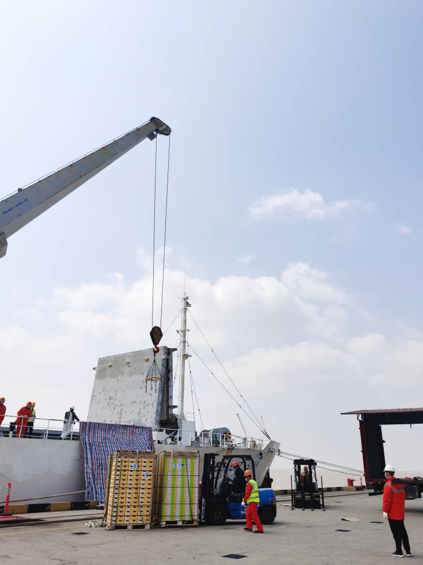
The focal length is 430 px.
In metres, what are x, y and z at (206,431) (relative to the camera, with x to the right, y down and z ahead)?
(-0.27, 8.07, 23.14)

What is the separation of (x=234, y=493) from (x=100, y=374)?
13528mm

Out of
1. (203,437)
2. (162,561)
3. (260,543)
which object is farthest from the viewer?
(203,437)

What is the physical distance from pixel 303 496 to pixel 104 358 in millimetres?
12784

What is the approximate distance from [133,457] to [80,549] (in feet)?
10.9

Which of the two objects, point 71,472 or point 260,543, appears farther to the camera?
point 71,472

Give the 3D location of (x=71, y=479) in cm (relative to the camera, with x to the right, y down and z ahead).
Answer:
(-520, 734, 1590)

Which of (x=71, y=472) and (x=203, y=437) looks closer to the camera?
(x=71, y=472)

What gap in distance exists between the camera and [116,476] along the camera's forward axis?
10966 millimetres

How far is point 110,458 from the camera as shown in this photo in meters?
12.0

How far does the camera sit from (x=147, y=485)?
437 inches

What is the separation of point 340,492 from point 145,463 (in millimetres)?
22380

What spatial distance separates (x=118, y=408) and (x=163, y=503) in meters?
11.5

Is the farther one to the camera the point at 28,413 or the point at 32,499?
the point at 28,413

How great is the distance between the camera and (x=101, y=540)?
897 centimetres

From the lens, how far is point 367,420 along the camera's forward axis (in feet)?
68.5

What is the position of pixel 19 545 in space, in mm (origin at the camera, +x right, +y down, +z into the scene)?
(-3724, 5080, 8264)

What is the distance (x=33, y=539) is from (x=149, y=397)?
12028 mm

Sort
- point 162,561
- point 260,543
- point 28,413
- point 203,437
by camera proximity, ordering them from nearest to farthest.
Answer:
point 162,561, point 260,543, point 28,413, point 203,437

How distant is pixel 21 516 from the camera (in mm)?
12688

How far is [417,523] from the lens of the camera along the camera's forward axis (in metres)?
12.8

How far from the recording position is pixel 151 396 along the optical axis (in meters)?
20.9

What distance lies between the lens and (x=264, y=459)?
2171cm
